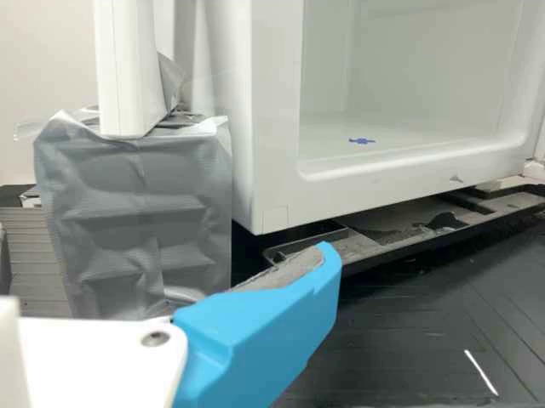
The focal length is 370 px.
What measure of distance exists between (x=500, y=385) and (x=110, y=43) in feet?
0.810

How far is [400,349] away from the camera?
0.201 m

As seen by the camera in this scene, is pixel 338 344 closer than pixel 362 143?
Yes

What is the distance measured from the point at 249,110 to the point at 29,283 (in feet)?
0.672

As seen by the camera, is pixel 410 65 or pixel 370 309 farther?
pixel 410 65

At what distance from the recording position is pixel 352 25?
1.708 feet

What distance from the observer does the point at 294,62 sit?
8.51 inches

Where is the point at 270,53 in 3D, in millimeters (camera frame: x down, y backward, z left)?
(-84, -208, 3)

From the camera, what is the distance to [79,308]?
20.9 cm

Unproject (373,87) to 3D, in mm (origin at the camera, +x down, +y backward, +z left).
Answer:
(-158, -504, -132)

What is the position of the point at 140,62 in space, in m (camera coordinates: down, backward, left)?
(-0.069, -0.183, 0.066)

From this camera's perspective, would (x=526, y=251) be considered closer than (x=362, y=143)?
Yes

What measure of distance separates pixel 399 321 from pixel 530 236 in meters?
0.188

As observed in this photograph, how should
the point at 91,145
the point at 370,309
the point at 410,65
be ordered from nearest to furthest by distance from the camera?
1. the point at 91,145
2. the point at 370,309
3. the point at 410,65

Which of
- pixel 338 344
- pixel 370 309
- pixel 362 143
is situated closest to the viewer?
pixel 338 344

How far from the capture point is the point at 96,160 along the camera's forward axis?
186mm

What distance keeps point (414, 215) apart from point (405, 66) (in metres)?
0.219

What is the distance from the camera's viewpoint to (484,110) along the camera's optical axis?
0.383m

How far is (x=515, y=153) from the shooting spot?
1.172 feet

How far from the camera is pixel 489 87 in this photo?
376mm

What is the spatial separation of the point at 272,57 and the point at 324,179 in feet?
0.287

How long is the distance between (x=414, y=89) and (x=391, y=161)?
0.670 feet

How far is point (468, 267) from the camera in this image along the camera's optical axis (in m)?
0.280
